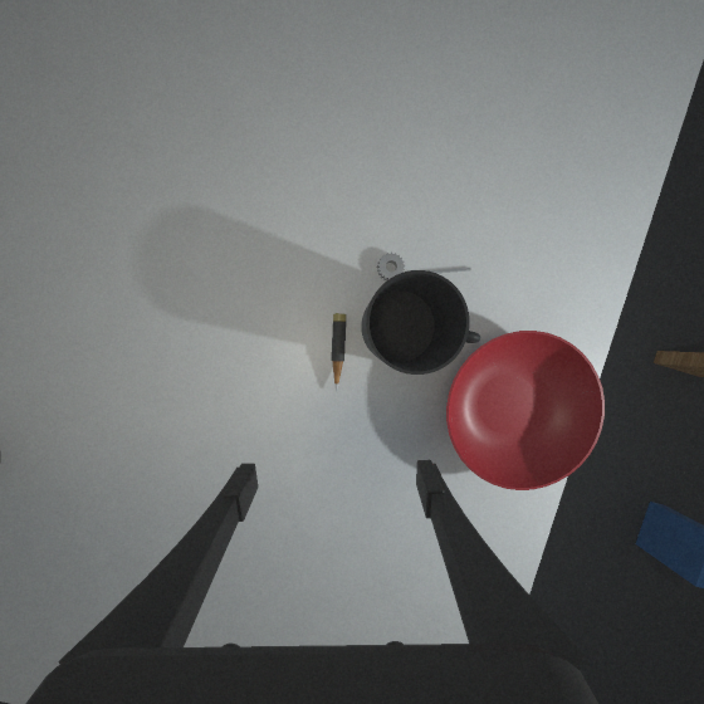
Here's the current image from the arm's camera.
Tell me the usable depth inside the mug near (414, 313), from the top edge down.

3.5 in

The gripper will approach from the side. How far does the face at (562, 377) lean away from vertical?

52 degrees

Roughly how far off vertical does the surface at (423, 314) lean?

89 degrees

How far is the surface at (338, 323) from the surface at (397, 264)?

4.0 in

